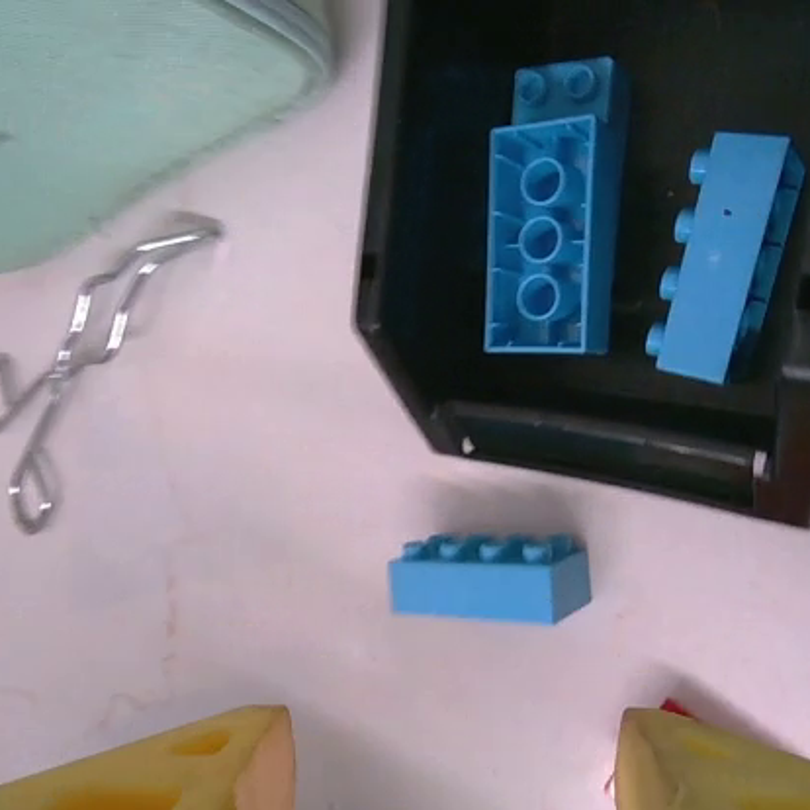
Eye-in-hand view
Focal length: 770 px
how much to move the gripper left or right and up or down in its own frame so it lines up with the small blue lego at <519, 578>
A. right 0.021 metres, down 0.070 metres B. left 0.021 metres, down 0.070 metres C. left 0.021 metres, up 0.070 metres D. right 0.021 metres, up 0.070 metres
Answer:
A
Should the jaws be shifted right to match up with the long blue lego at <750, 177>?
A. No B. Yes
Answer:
B
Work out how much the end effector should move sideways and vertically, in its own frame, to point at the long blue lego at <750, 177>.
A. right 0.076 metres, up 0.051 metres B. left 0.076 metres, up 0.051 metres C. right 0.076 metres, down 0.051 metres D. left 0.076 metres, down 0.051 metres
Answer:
A
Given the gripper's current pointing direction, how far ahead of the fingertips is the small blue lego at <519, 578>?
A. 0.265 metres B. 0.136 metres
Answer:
B
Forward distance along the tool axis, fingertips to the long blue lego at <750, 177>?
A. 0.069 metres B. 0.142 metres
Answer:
B
